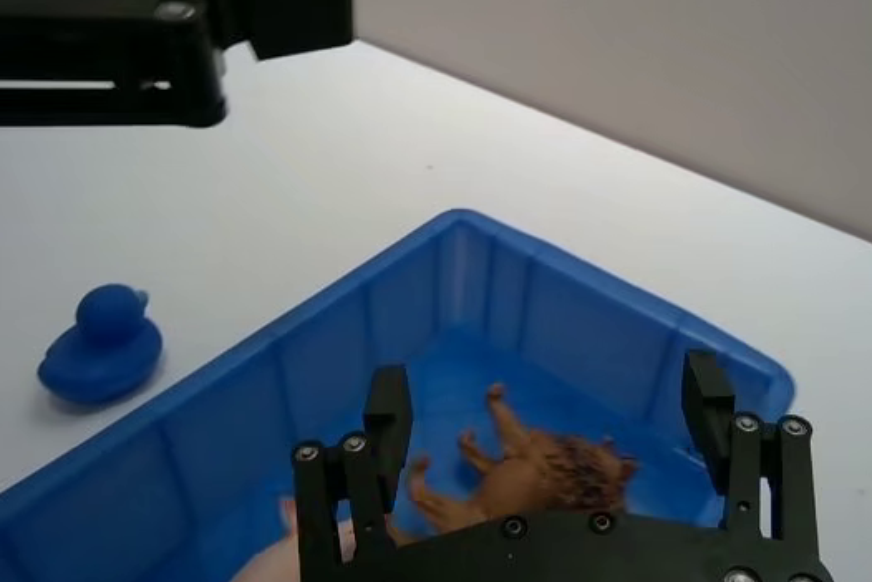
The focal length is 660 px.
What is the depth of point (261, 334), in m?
0.249
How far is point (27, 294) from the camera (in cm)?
35.3
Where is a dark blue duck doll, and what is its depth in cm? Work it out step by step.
Location: (100, 345)
Edge pixels: (73, 326), (150, 379)
Span in pixels = √((150 - 73)² + (379 - 326)²) = 93 px
True span ≈ 4.1 cm
Distance = focal length × true span / span in pixels = 660 × 4.1 / 93 = 29.1 cm
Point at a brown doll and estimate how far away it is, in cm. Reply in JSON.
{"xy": [534, 471], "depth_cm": 25.7}
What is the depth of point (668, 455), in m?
0.303
